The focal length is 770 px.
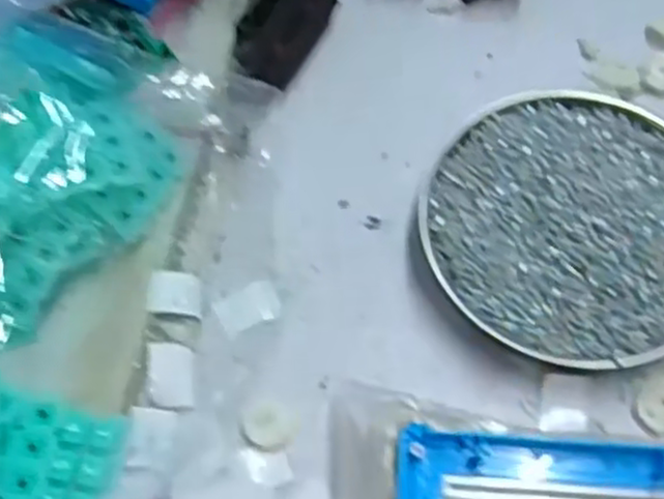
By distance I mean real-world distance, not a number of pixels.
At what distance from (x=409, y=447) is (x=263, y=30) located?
231mm

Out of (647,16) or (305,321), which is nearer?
(305,321)

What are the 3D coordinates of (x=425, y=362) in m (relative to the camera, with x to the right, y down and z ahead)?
(0.042, 0.051, 0.349)

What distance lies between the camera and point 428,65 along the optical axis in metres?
0.422

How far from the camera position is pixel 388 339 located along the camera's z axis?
355 millimetres

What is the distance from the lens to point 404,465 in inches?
11.53

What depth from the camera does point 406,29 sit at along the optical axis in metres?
0.433

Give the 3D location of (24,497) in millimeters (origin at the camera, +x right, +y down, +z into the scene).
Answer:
(-122, 99, 303)

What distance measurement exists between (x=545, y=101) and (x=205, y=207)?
0.177m

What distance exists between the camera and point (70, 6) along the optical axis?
1.366 ft

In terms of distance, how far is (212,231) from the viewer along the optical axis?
378 mm

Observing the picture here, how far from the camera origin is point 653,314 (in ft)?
1.074

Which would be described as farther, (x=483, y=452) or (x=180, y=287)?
(x=180, y=287)

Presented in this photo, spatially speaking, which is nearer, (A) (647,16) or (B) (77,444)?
(B) (77,444)

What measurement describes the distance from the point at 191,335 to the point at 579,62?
252 millimetres

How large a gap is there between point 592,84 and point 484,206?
10.8cm

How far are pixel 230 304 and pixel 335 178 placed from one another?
0.084 m

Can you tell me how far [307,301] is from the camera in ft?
1.203

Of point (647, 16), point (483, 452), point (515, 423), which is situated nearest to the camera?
point (483, 452)

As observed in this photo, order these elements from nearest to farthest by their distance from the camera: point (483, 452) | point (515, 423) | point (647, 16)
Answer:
point (483, 452)
point (515, 423)
point (647, 16)

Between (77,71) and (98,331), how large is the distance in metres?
0.121

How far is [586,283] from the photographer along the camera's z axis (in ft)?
1.110

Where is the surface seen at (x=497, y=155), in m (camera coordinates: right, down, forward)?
(0.078, -0.044, 0.363)
